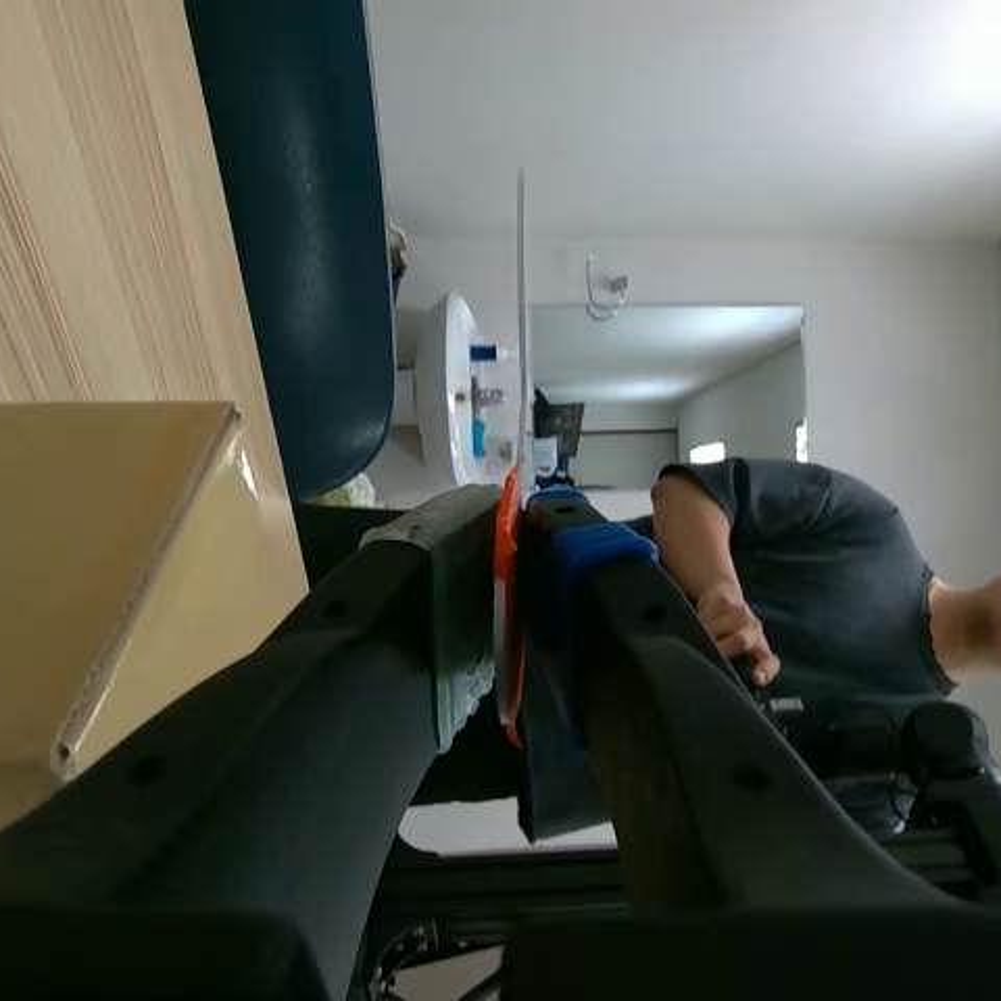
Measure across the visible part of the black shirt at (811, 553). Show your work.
Real size: about 38.3 cm
Edge pixels: (765, 459), (896, 723)
Size in pixels = sqrt((896 - 765)^2 + (723 - 459)^2) = 295 px
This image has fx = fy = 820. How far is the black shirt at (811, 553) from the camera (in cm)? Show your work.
Distance from the camera = focal length * real size / size in pixels = 820 * 38.3 / 295 = 106.5 cm
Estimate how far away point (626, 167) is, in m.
2.196
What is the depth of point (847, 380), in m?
2.677
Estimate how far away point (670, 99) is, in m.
1.864
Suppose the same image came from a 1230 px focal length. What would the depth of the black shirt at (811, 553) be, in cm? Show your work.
Distance from the camera = focal length * real size / size in pixels = 1230 * 38.3 / 295 = 159.7 cm
